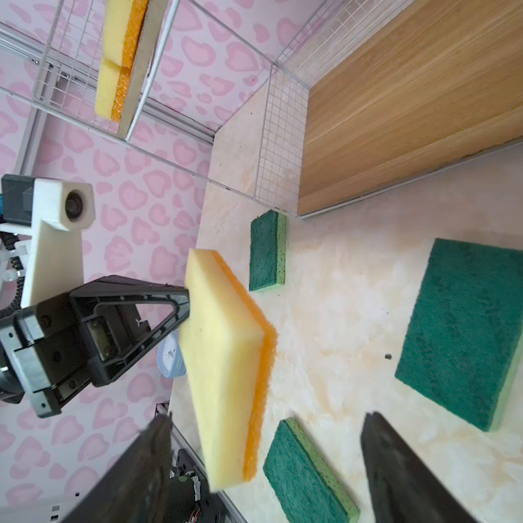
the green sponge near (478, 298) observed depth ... 20.6cm
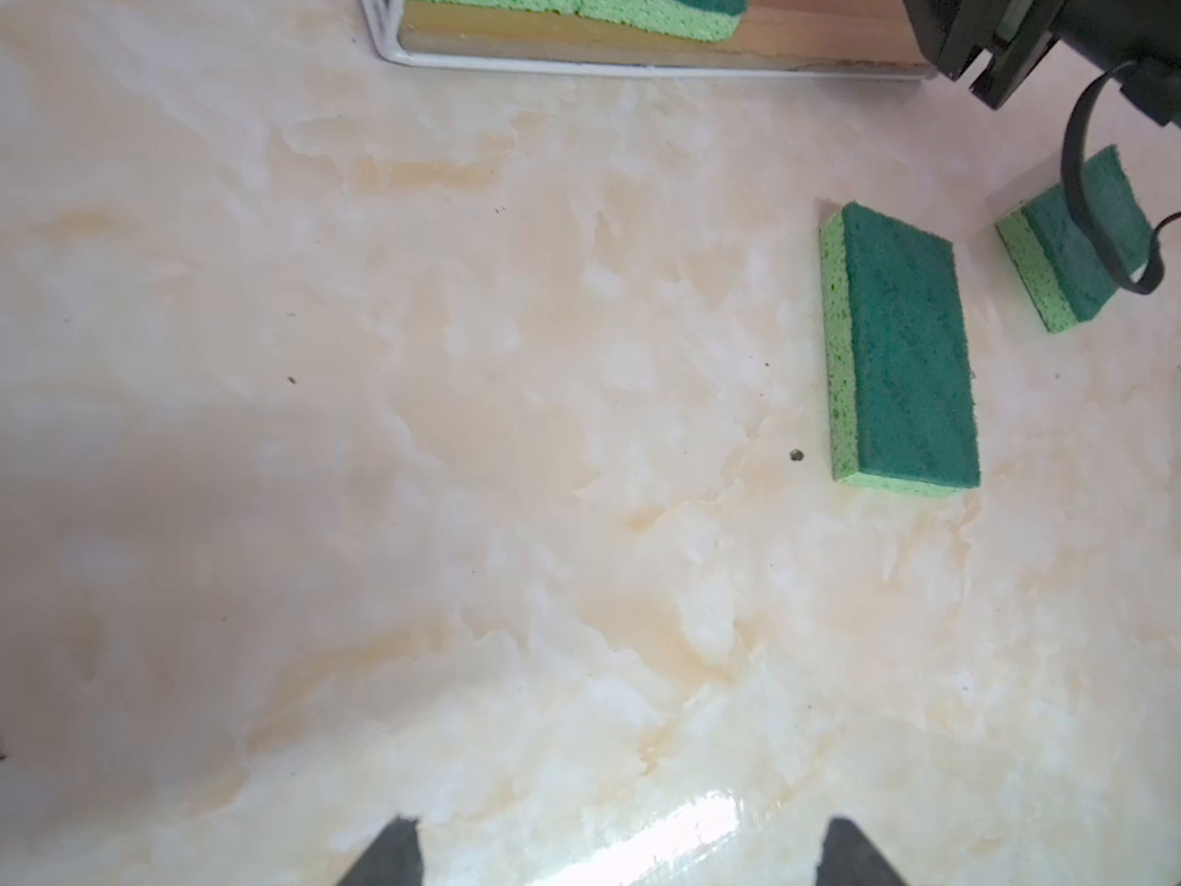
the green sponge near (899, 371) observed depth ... 27.8cm
